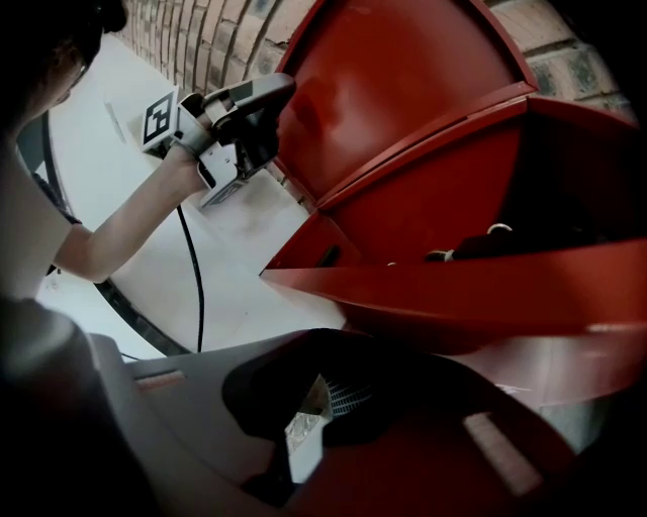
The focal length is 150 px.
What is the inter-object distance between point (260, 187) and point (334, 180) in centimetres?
17.5

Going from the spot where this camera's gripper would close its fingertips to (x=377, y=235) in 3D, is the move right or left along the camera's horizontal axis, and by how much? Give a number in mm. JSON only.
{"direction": "right", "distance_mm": 109}

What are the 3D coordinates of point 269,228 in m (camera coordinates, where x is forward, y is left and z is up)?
(0.326, 0.121, 0.062)

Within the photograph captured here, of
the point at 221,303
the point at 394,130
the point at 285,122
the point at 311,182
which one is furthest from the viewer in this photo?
the point at 221,303

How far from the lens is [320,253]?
29.7cm

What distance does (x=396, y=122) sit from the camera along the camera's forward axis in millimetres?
141

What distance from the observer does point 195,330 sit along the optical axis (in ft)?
1.188

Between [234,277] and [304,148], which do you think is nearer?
[304,148]

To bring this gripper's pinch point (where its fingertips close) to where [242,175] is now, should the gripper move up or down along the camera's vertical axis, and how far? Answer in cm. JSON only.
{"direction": "up", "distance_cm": 15.8}

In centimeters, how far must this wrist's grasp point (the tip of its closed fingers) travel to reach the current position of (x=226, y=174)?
17.8

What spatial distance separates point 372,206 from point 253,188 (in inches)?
10.21

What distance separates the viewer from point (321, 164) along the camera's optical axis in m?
0.248

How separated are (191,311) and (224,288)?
5.10 inches

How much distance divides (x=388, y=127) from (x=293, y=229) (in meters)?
0.275

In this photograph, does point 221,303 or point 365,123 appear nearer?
point 365,123

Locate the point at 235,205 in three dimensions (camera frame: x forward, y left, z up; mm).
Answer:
(288, 187, 108)

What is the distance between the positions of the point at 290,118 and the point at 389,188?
199mm

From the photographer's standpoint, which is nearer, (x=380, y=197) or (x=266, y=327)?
(x=380, y=197)

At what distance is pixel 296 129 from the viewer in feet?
0.697

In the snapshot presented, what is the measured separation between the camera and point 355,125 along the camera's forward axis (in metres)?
0.171

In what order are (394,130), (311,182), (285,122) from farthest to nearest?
(311,182)
(285,122)
(394,130)

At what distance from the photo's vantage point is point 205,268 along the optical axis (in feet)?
1.286

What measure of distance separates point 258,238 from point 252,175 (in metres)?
0.144

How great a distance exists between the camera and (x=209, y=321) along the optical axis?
39.4cm

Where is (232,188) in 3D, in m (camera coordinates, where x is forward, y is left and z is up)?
(0.165, 0.114, 0.085)

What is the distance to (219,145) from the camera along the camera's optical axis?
0.126 m

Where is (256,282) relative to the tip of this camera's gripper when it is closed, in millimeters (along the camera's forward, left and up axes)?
(361, 211, -30)
